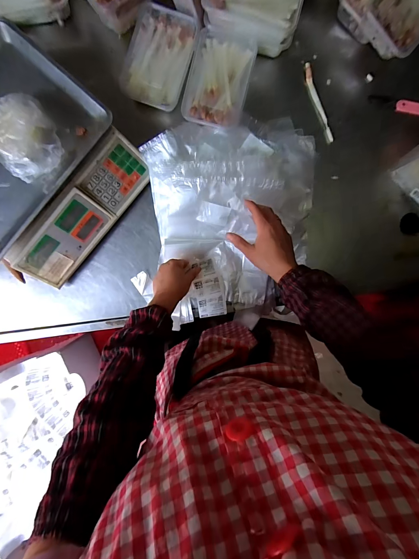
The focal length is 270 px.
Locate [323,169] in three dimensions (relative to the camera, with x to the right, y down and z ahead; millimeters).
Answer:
(238, -230, 561)

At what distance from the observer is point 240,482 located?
0.207 m

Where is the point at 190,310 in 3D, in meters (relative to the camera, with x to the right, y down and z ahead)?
(-0.041, 0.066, 0.573)

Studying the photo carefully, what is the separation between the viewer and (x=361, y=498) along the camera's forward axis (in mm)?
187

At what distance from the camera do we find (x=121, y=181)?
51.0 cm

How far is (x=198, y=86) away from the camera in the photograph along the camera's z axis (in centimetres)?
50.3

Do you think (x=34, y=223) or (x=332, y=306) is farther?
(x=34, y=223)

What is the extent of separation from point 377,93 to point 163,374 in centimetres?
67.9

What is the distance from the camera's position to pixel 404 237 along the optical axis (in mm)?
567

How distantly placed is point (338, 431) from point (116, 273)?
477 millimetres

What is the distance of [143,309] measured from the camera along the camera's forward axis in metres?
0.416

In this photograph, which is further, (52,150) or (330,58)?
(330,58)

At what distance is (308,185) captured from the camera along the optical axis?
0.548 m

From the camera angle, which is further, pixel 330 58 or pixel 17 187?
pixel 330 58

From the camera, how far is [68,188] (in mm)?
475

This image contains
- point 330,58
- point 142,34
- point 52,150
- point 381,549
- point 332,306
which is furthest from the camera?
point 330,58

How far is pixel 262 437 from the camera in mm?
226

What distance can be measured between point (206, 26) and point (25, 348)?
111.4 centimetres

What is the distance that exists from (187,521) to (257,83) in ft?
2.276

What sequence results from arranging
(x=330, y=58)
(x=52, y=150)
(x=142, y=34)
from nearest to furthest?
(x=52, y=150)
(x=142, y=34)
(x=330, y=58)

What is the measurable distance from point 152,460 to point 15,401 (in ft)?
2.221

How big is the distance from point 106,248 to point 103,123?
0.229m

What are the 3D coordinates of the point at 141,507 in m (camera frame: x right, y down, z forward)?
(-0.051, 0.171, 0.202)
